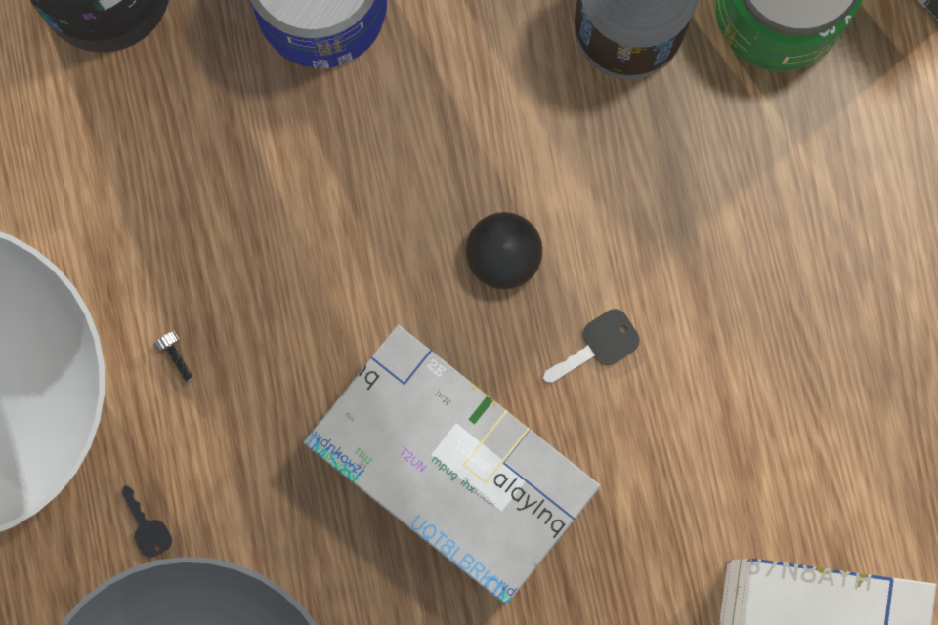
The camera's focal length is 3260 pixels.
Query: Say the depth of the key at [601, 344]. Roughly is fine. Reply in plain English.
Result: Its depth is about 1.8 m.
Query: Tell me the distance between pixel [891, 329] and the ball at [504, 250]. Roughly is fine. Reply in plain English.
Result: Best guess: 0.2 m.
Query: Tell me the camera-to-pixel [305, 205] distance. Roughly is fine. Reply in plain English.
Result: Its depth is about 1.8 m.
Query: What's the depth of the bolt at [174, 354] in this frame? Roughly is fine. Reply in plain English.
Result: Maybe 1.8 m.
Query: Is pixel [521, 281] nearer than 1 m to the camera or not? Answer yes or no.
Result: No.
